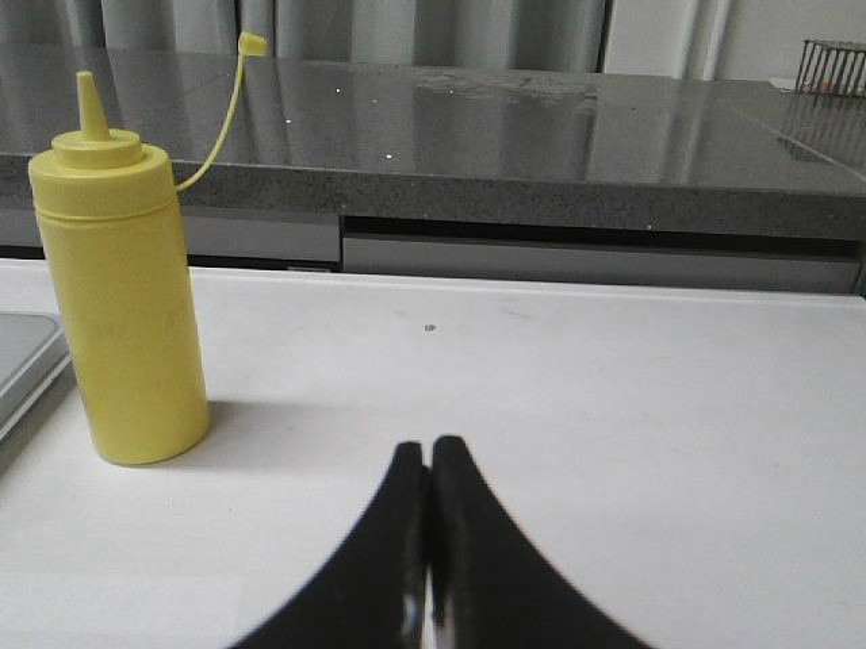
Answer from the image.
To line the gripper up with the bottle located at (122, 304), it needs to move 14.8cm to the left.
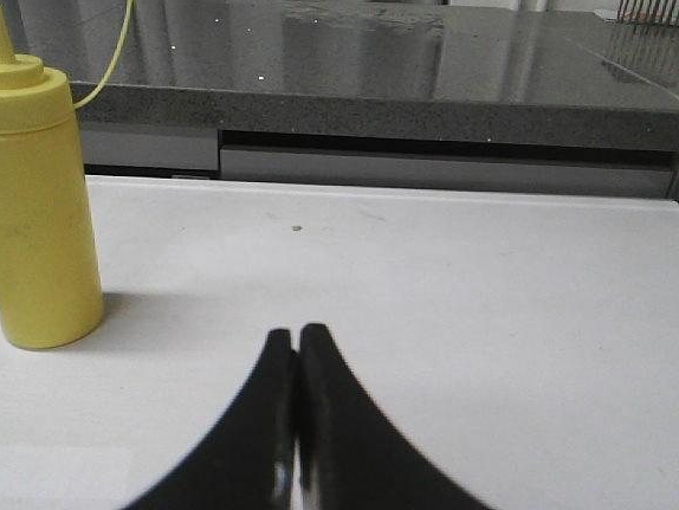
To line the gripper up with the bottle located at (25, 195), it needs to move 14.8cm to the left.
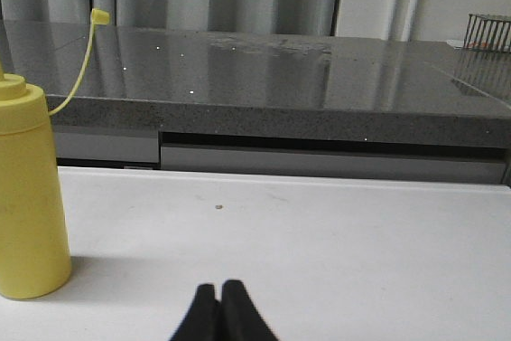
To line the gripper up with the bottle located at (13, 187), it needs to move 14.8cm to the left.
